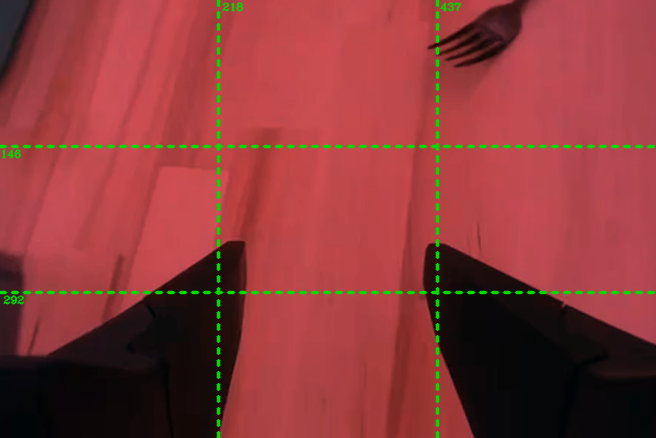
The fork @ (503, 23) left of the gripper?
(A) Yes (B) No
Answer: B
